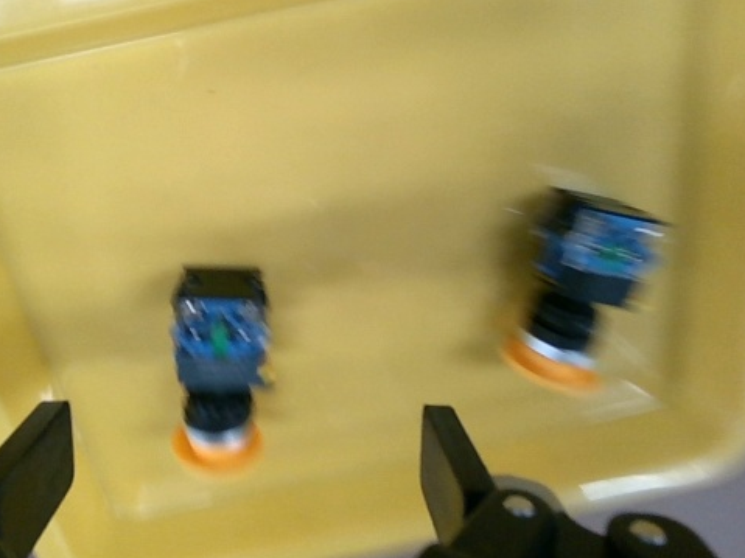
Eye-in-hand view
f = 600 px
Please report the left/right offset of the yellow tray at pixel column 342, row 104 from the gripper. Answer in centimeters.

It comes to 3.1 centimeters right.

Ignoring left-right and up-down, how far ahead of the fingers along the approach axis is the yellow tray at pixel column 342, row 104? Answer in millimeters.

Roughly 82 millimeters ahead of the tips.

